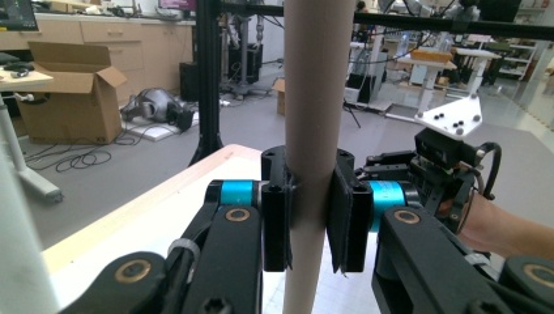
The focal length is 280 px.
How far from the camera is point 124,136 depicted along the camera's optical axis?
226.7 centimetres

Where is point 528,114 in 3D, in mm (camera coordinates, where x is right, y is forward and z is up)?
(3520, 3940, 596)

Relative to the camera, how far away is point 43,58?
2034mm

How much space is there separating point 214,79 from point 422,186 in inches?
51.08

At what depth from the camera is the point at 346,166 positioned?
9.4 cm

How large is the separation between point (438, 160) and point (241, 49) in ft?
12.518

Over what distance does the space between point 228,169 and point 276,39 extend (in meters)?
5.013

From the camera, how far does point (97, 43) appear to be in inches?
94.94

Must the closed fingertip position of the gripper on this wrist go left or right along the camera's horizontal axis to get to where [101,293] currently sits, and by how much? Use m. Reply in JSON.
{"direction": "left", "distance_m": 0.041}

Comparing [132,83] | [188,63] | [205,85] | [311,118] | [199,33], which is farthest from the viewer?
[188,63]

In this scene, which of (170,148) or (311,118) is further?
(170,148)

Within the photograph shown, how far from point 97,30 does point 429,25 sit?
2.578m

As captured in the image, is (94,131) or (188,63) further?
(188,63)

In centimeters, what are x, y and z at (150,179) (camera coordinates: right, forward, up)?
(-78.1, 174.9, -14.1)

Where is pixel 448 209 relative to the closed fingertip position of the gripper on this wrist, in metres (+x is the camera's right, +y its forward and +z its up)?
(0.170, 0.182, -0.048)

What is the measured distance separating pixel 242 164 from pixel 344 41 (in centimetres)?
61.7

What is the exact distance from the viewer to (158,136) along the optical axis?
89.46 inches

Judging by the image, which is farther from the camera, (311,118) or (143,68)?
(143,68)

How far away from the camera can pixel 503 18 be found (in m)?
0.868

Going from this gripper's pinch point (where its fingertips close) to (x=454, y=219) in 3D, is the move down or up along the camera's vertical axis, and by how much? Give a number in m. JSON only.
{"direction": "down", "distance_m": 0.055}

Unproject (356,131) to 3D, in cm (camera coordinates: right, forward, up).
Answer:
(81.3, 292.9, 26.4)

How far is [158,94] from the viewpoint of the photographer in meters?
2.478

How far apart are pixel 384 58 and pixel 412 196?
4.116 m

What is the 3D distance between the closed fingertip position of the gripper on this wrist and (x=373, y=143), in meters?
2.715

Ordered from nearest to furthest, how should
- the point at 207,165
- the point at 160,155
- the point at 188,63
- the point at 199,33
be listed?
the point at 207,165 → the point at 199,33 → the point at 160,155 → the point at 188,63

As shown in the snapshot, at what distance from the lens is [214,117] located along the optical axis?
151.7 centimetres

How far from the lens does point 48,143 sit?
206.3 centimetres
